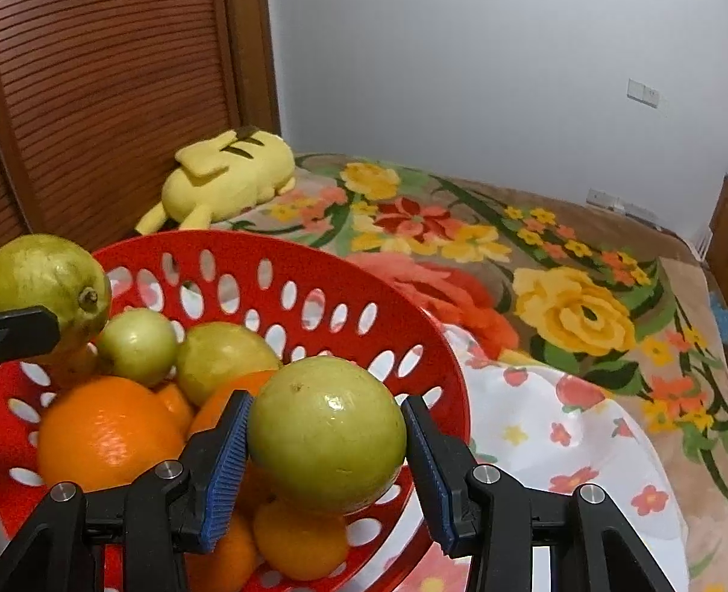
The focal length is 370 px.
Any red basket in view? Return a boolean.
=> true
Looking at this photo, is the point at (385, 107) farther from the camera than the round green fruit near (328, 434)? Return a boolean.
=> true
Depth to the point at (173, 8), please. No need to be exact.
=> The distance from the camera to the point at (173, 8) comes out to 655 millimeters.
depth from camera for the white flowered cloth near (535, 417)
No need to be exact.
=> Seen from the camera, the white flowered cloth near (535, 417) lies at a depth of 408 millimeters.
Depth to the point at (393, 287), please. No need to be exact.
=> The distance from the camera to the point at (393, 287) is 195 millimeters.
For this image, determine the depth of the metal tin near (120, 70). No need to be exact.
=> I don't see the metal tin anywhere in the frame.
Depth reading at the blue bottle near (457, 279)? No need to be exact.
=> I don't see the blue bottle anywhere in the frame.
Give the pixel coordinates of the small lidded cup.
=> I can't find the small lidded cup in this picture.
